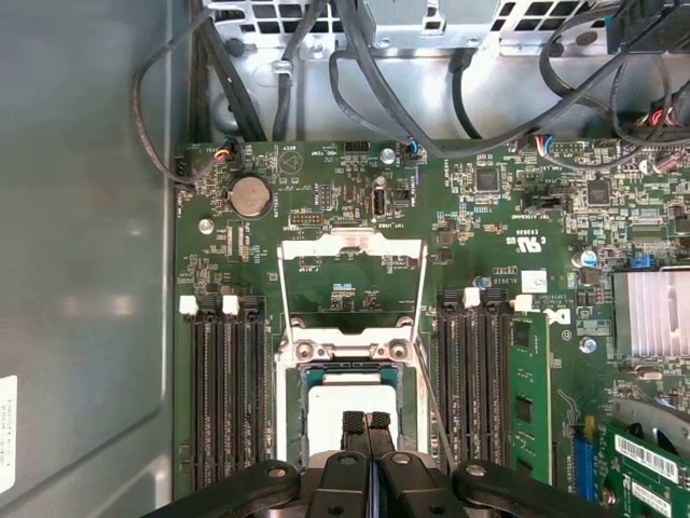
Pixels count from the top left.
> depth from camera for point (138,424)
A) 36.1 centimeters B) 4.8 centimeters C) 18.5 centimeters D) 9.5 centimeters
C
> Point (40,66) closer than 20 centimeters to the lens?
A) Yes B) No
A
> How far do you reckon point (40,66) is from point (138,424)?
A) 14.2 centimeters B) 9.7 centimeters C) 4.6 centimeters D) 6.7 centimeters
A
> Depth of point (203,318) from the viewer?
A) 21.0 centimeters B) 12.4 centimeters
A
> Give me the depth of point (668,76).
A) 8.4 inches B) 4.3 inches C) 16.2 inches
A
